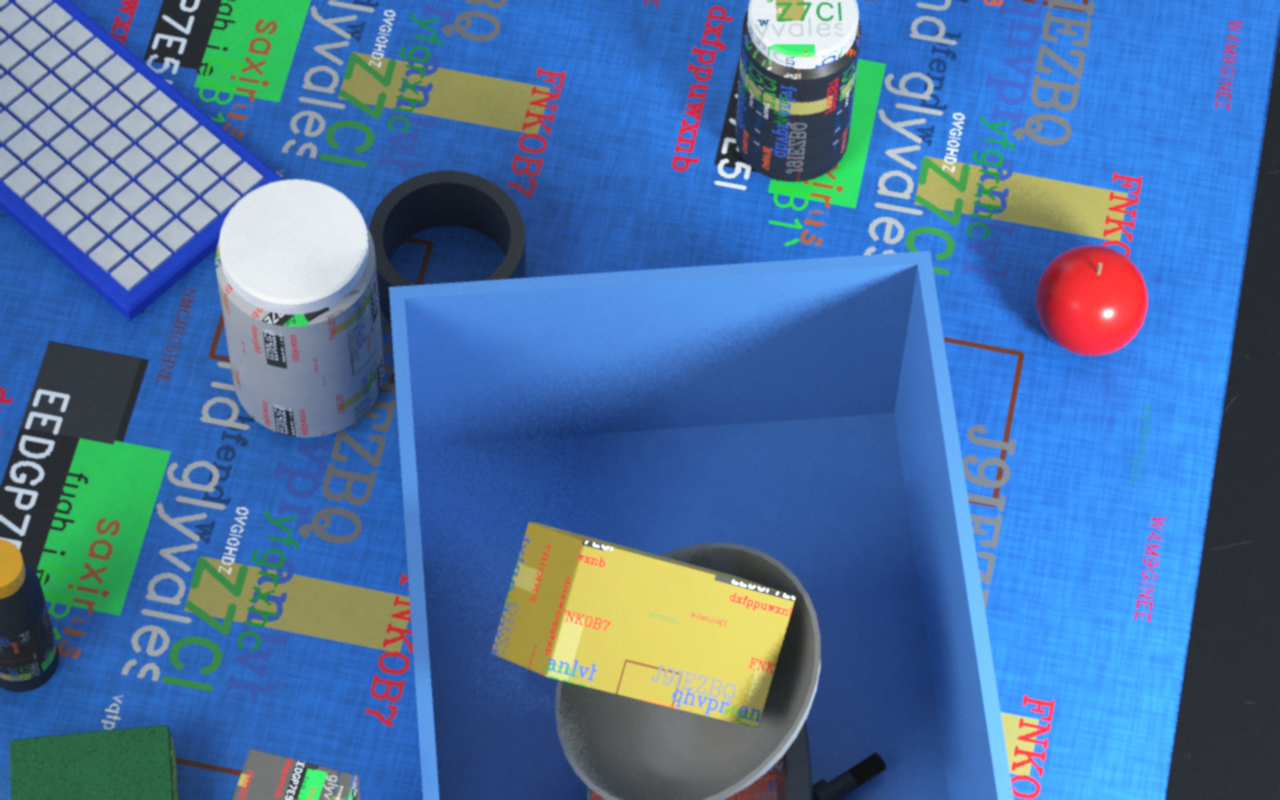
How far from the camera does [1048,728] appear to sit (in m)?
2.098

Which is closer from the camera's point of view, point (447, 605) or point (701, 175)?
point (447, 605)

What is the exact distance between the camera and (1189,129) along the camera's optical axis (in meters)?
2.303

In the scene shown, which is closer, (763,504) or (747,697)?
(747,697)

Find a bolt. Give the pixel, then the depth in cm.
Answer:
(849, 779), 206.1 cm

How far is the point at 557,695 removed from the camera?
1.998m

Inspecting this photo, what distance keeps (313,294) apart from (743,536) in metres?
0.295

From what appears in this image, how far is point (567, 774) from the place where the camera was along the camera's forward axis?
2.076 m

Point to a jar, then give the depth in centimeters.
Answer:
[300,308], 205.7 centimeters

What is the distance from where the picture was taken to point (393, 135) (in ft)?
7.514

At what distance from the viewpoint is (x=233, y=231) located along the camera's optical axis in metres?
2.073

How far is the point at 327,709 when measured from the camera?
6.876 ft

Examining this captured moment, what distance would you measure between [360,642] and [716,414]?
250 mm

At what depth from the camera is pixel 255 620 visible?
2.123m

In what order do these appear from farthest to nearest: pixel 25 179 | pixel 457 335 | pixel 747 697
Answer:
pixel 25 179
pixel 457 335
pixel 747 697

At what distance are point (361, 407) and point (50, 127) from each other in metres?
0.277

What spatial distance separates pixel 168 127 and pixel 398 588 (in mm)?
341

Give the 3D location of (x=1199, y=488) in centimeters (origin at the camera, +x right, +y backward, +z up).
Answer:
(32.9, -217.7, -5.2)

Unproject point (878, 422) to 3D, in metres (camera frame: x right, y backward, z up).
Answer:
(0.141, -2.192, -0.013)
